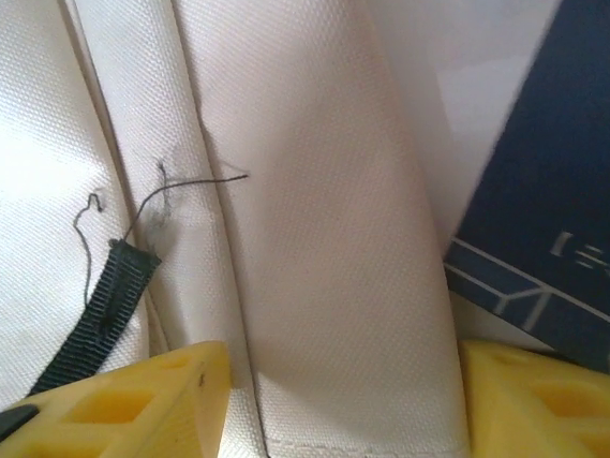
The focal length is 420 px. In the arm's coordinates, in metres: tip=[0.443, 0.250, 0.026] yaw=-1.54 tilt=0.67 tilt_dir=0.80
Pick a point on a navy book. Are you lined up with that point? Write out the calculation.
Navy book: pixel (563, 244)
Where the gripper would land if it went straight down: (340, 361)
Offset right in the picture ≈ 0.044 m
Offset up in the picture ≈ 0.026 m
Picture right, in the arm's axes = (cos(yaw), sin(yaw)) = (cos(-1.54), sin(-1.54)) = (0.031, -1.000)
Picture up, in the arm's axes = (-sin(yaw), cos(yaw)) = (1.000, 0.031)
Move = offset right × picture right + offset up × picture up = 0.044 × (0.031, -1.000) + 0.026 × (1.000, 0.031) = (0.027, -0.043) m
Target = tip + move = (0.443, 0.250) + (0.027, -0.043) = (0.470, 0.207) m
Distance to move = √(0.027² + (-0.043)²) = 0.051 m
Lined up (within 0.02 m)? 0.051 ≥ 0.02, so no
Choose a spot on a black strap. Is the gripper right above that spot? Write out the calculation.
Black strap: pixel (130, 267)
Where the gripper would land if it went straight down: (340, 361)
Offset right in the picture ≈ -0.046 m
Offset up in the picture ≈ 0.020 m
Picture right, in the arm's axes = (cos(yaw), sin(yaw)) = (cos(-1.54), sin(-1.54)) = (0.031, -1.000)
Picture up, in the arm's axes = (-sin(yaw), cos(yaw)) = (1.000, 0.031)
Move = offset right × picture right + offset up × picture up = -0.046 × (0.031, -1.000) + 0.020 × (1.000, 0.031) = (0.019, 0.047) m
Target = tip + move = (0.443, 0.250) + (0.019, 0.047) = (0.462, 0.297) m
Distance to move = √(0.019² + 0.047²) = 0.051 m
Lined up (within 0.02 m)? 0.051 ≥ 0.02, so no
